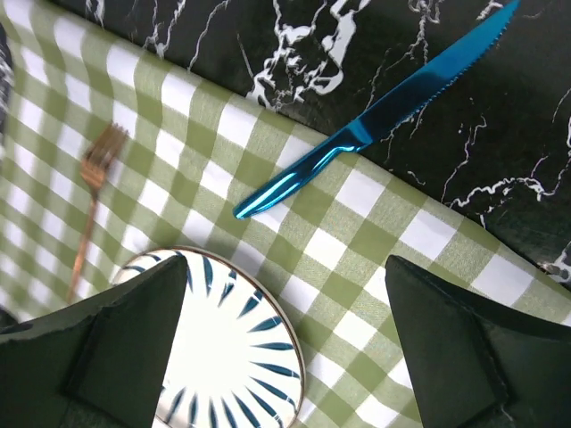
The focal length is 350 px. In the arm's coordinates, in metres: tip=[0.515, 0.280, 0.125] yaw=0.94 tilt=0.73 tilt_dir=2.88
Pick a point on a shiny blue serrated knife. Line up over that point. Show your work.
Shiny blue serrated knife: pixel (413, 94)
Spot straight below the gripper: (331, 217)
Error right in the picture ≈ 0.050 m
Error up in the picture ≈ 0.080 m
Picture right, in the arm's axes = (cos(yaw), sin(yaw)) = (cos(0.94), sin(0.94)) = (0.590, 0.808)
Picture up, in the arm's axes = (-sin(yaw), cos(yaw)) = (-0.808, 0.590)
Move = error right · picture right + error up · picture up = 0.050 · (0.590, 0.808) + 0.080 · (-0.808, 0.590) = (-0.035, 0.088) m
New position = tip + move = (0.515, 0.280) + (-0.035, 0.088) = (0.480, 0.368) m
Distance to move = √((-0.035)² + 0.088²) = 0.095 m
Lined up to begin with (within 0.02 m)? 0.095 ≥ 0.02, so no
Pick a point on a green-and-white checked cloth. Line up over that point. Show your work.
Green-and-white checked cloth: pixel (205, 146)
Spot straight below the gripper: (331, 217)
Error right in the picture ≈ -0.098 m
Error up in the picture ≈ 0.050 m
Picture right, in the arm's axes = (cos(yaw), sin(yaw)) = (cos(0.94), sin(0.94)) = (0.590, 0.808)
Picture up, in the arm's axes = (-sin(yaw), cos(yaw)) = (-0.808, 0.590)
Move = error right · picture right + error up · picture up = -0.098 · (0.590, 0.808) + 0.050 · (-0.808, 0.590) = (-0.098, -0.050) m
New position = tip + move = (0.515, 0.280) + (-0.098, -0.050) = (0.417, 0.230) m
Distance to move = √((-0.098)² + (-0.050)²) = 0.110 m
Lined up to begin with (within 0.02 m)? 0.110 ≥ 0.02, so no
